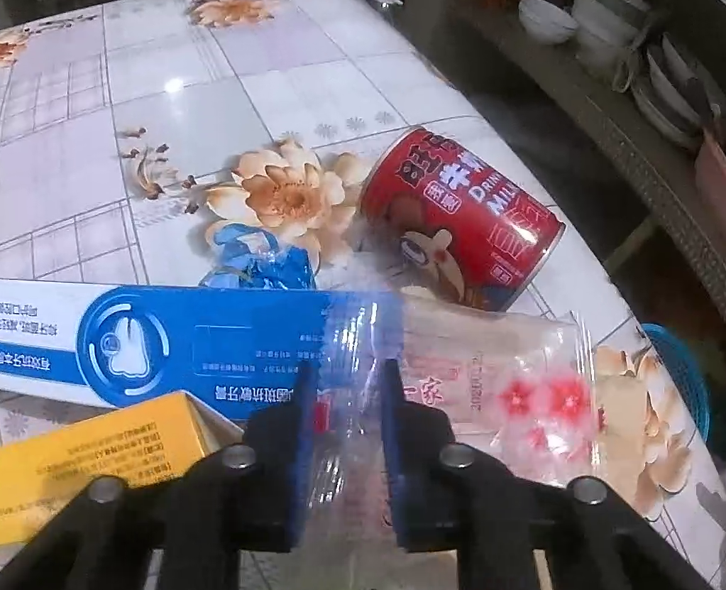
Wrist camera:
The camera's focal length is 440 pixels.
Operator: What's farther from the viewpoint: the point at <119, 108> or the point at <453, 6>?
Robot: The point at <453, 6>.
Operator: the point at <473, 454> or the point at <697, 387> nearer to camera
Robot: The point at <473, 454>.
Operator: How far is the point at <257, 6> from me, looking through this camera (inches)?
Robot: Approx. 14.4in.
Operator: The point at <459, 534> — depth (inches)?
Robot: Approx. 2.7in.
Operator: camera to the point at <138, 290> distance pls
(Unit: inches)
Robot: Approx. 5.6in.
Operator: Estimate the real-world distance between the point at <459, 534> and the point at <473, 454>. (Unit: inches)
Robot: Approx. 0.7in.
